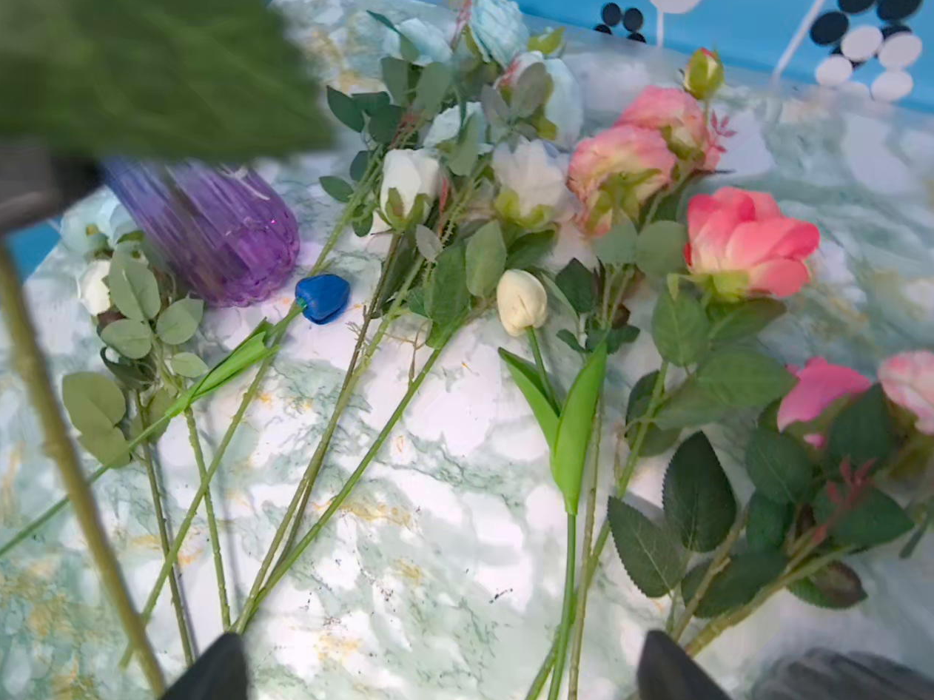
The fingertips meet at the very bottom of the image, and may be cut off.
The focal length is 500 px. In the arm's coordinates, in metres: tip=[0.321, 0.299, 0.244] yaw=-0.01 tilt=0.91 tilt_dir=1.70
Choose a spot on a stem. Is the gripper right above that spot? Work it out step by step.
Stem: pixel (566, 613)
Going straight down, the gripper lands at: (498, 639)
Error right in the picture ≈ 0.041 m
Error up in the picture ≈ 0.013 m
Picture right, in the arm's axes = (cos(yaw), sin(yaw)) = (cos(-0.01), sin(-0.01)) = (1.000, -0.010)
Picture up, in the arm's axes = (-sin(yaw), cos(yaw)) = (0.010, 1.000)
Move = error right * picture right + error up * picture up = 0.041 * (1.000, -0.010) + 0.013 * (0.010, 1.000) = (0.041, 0.013) m
Target = tip + move = (0.321, 0.299) + (0.041, 0.013) = (0.362, 0.312) m
Length of the move = sqrt(0.041^2 + 0.013^2) = 0.043 m
Lined up (within 0.02 m)? 0.043 >= 0.02, so no
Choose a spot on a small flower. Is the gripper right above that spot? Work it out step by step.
Small flower: pixel (749, 246)
Going straight down, the gripper lands at: (498, 639)
Error right in the picture ≈ 0.164 m
Error up in the picture ≈ 0.205 m
Picture right, in the arm's axes = (cos(yaw), sin(yaw)) = (cos(-0.01), sin(-0.01)) = (1.000, -0.010)
Picture up, in the arm's axes = (-sin(yaw), cos(yaw)) = (0.010, 1.000)
Move = error right * picture right + error up * picture up = 0.164 * (1.000, -0.010) + 0.205 * (0.010, 1.000) = (0.166, 0.203) m
Target = tip + move = (0.321, 0.299) + (0.166, 0.203) = (0.487, 0.502) m
Length of the move = sqrt(0.166^2 + 0.203^2) = 0.262 m
Lined up (within 0.02 m)? 0.262 >= 0.02, so no
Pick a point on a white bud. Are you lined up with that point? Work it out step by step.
White bud: pixel (522, 302)
Going straight down, the gripper lands at: (498, 639)
Error right in the picture ≈ 0.028 m
Error up in the picture ≈ 0.198 m
Picture right, in the arm's axes = (cos(yaw), sin(yaw)) = (cos(-0.01), sin(-0.01)) = (1.000, -0.010)
Picture up, in the arm's axes = (-sin(yaw), cos(yaw)) = (0.010, 1.000)
Move = error right * picture right + error up * picture up = 0.028 * (1.000, -0.010) + 0.198 * (0.010, 1.000) = (0.030, 0.198) m
Target = tip + move = (0.321, 0.299) + (0.030, 0.198) = (0.351, 0.497) m
Length of the move = sqrt(0.030^2 + 0.198^2) = 0.200 m
Lined up (within 0.02 m)? 0.200 >= 0.02, so no
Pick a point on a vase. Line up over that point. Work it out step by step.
Vase: pixel (220, 228)
Going straight down, the gripper lands at: (498, 639)
Error right in the picture ≈ -0.190 m
Error up in the picture ≈ 0.255 m
Picture right, in the arm's axes = (cos(yaw), sin(yaw)) = (cos(-0.01), sin(-0.01)) = (1.000, -0.010)
Picture up, in the arm's axes = (-sin(yaw), cos(yaw)) = (0.010, 1.000)
Move = error right * picture right + error up * picture up = -0.190 * (1.000, -0.010) + 0.255 * (0.010, 1.000) = (-0.187, 0.257) m
Target = tip + move = (0.321, 0.299) + (-0.187, 0.257) = (0.134, 0.556) m
Length of the move = sqrt((-0.187)^2 + 0.257^2) = 0.318 m
Lined up before the move (within 0.02 m)? 0.318 >= 0.02, so no
